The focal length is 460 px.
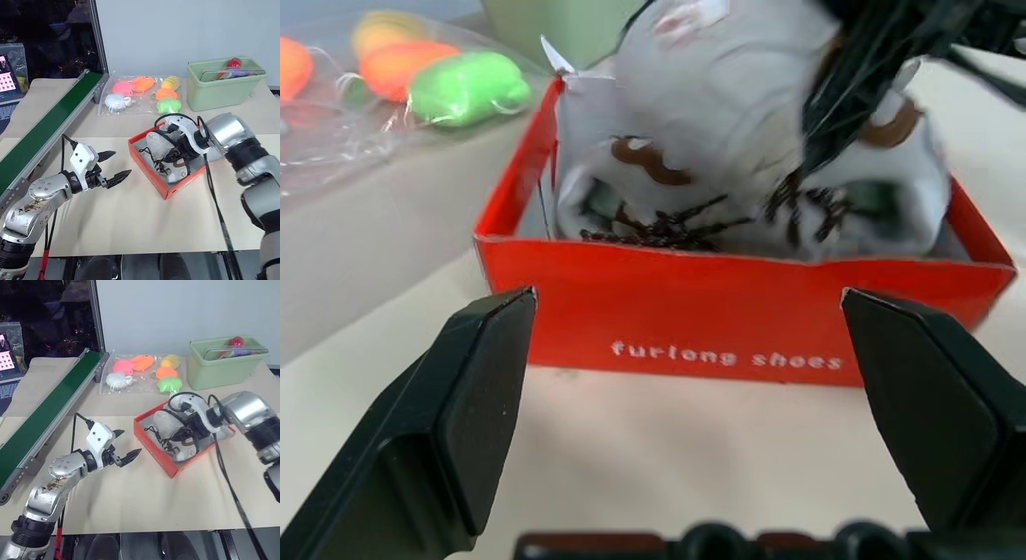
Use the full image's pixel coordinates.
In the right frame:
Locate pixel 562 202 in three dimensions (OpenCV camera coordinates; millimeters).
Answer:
(-46, -41, 233)

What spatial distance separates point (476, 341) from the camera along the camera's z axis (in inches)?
2.77

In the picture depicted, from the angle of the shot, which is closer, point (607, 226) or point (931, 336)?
point (931, 336)

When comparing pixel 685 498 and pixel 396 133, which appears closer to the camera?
pixel 685 498

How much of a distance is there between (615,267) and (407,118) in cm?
30.2

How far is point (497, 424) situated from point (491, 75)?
0.37m

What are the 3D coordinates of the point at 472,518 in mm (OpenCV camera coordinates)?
(-27, 35, 66)

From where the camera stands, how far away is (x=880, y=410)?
0.09 meters

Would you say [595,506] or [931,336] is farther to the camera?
[595,506]

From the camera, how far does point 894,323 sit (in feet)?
0.28

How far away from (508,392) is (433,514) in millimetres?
24

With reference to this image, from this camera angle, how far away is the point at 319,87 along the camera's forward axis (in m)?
0.39

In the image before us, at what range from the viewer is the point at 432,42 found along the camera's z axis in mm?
428

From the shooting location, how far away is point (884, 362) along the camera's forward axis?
0.285 feet

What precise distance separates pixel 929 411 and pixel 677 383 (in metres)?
0.15

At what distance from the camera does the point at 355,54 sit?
427 millimetres

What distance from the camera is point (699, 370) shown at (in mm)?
213
